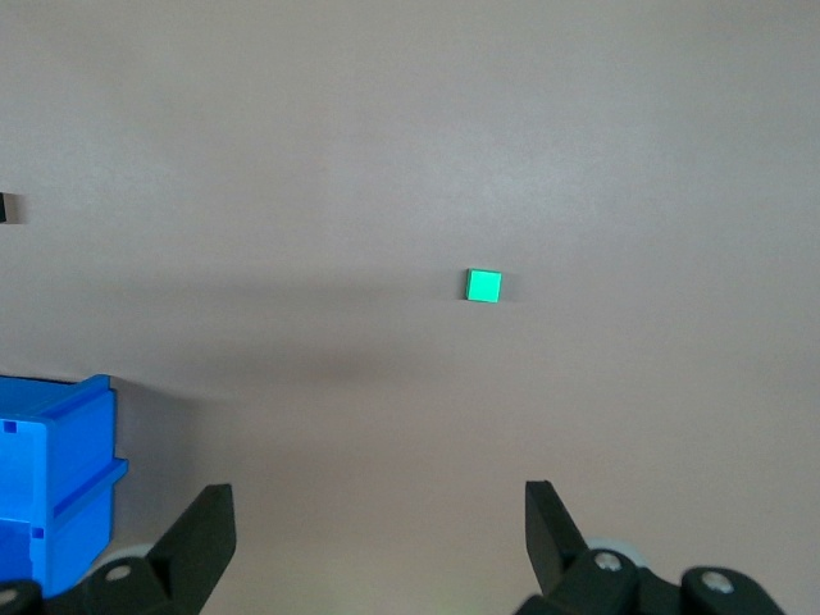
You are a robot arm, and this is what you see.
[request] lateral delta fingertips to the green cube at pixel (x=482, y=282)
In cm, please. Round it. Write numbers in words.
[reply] ten centimetres right
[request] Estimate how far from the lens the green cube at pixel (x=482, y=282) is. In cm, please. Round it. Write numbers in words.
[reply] fifty-nine centimetres
